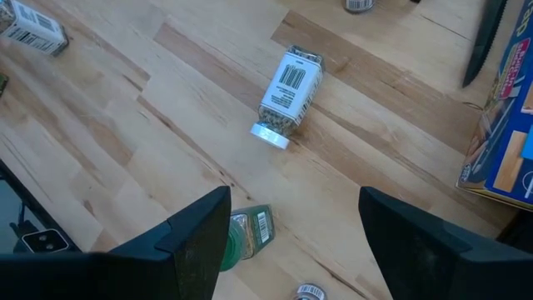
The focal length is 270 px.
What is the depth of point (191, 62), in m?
0.372
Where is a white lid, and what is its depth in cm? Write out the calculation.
Pixel: (272, 137)
Endpoints: (252, 127), (287, 145)
Size in the image = √((287 − 252)² + (145 − 127)²) = 39 px
Real size ≈ 4.4 cm
Distance from the camera = focal length × real size ÷ size in the image = 270 × 4.4 ÷ 39 = 30.5 cm
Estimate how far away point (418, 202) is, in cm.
28.3
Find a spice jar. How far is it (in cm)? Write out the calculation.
Pixel: (287, 98)
Endpoints: (266, 141), (311, 52)
Size in the image = √((311 − 266)² + (141 − 52)²) = 100 px
Real size ≈ 10.6 cm
Distance from the camera = focal length × real size ÷ size in the image = 270 × 10.6 ÷ 100 = 28.6 cm
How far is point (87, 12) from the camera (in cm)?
43.3
